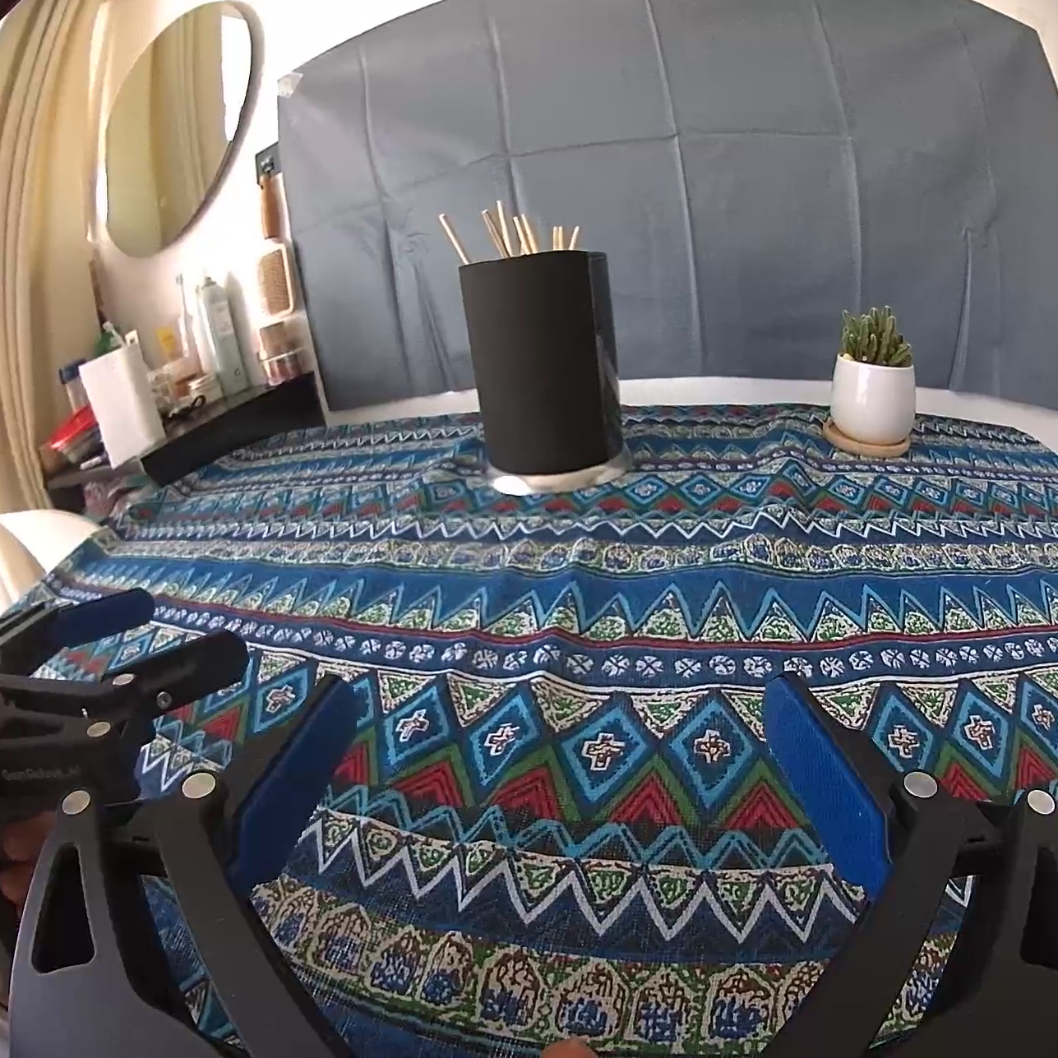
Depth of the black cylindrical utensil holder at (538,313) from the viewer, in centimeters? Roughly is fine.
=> Depth: 30 cm.
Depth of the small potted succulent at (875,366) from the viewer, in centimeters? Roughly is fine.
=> Depth: 32 cm.
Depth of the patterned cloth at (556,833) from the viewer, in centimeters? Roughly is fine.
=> Depth: 14 cm.
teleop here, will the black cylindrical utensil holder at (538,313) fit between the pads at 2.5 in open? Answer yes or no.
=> No
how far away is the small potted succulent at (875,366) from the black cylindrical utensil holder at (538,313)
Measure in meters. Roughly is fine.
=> Approximately 0.27 m.
